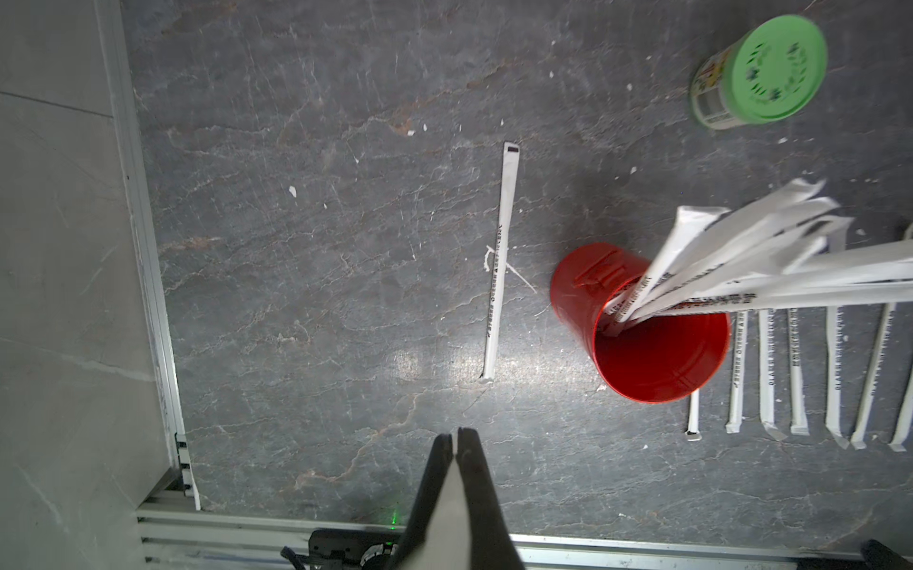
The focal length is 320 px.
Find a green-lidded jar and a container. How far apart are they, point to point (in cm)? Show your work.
Green-lidded jar: at (762, 78), depth: about 24.4 cm
Container: at (654, 363), depth: about 25.9 cm
Difference across the image: about 22.1 cm
Depth difference = 25.9 - 24.4 = 1.5 cm
Straight-line distance = sqrt(difference across the image^2 + depth difference^2) = sqrt(22.1^2 + 1.5^2) = 22.2 cm
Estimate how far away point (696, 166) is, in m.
0.30
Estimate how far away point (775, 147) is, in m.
0.30
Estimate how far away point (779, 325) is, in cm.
33.4
